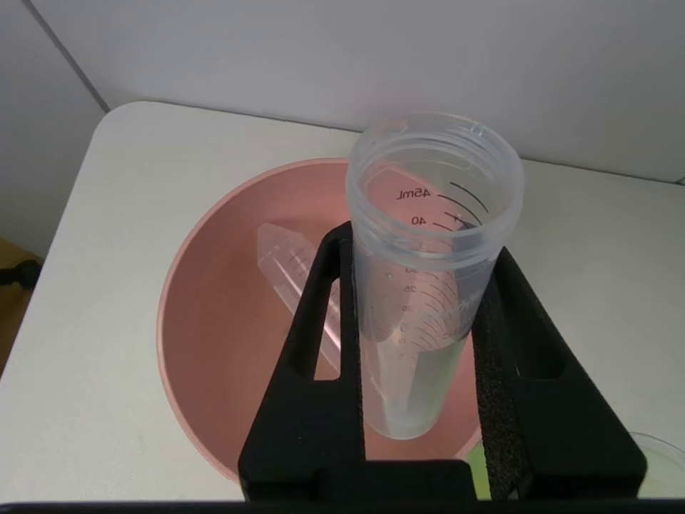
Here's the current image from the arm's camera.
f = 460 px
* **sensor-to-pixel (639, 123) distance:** 25.9 centimetres
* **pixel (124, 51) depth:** 26.8 centimetres
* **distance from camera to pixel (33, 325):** 27.4 centimetres
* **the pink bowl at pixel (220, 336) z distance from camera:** 23.1 centimetres
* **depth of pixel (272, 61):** 25.8 centimetres
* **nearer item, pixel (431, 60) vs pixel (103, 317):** pixel (431, 60)
